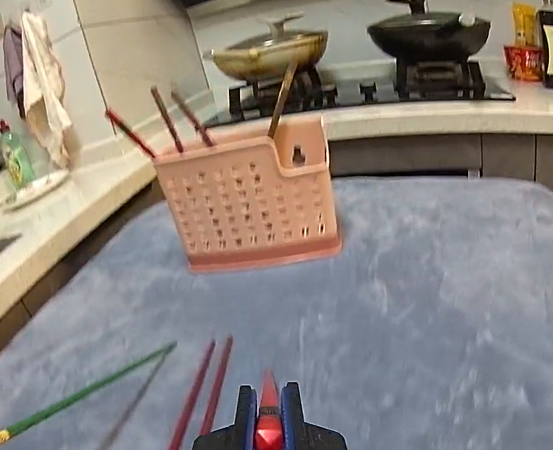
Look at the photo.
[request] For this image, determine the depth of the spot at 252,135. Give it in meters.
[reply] Approx. 0.465 meters.
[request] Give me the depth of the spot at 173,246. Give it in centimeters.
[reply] Approx. 56.9 centimeters.
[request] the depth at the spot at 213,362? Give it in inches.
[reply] Approx. 13.5 inches.
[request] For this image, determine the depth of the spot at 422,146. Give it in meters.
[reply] Approx. 0.785 meters.
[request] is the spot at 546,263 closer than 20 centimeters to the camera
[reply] No.
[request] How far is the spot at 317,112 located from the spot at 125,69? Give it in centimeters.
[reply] Approx. 52.5 centimeters.
